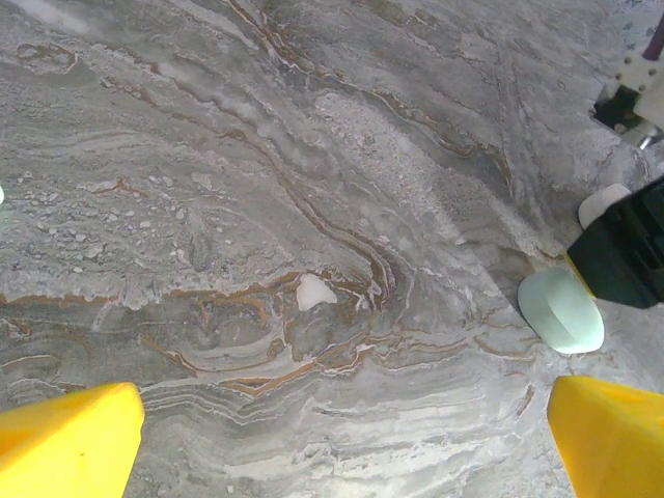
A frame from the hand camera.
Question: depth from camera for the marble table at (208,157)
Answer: 20.0 cm.

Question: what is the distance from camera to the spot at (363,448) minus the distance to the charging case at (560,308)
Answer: -7.2 cm.

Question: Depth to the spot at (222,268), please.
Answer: 18.4 cm.

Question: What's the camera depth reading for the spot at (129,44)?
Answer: 20.1 cm.

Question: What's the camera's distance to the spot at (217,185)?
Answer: 19.7 cm.

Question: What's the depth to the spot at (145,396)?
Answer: 15.3 cm.

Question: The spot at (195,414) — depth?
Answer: 15.9 cm.

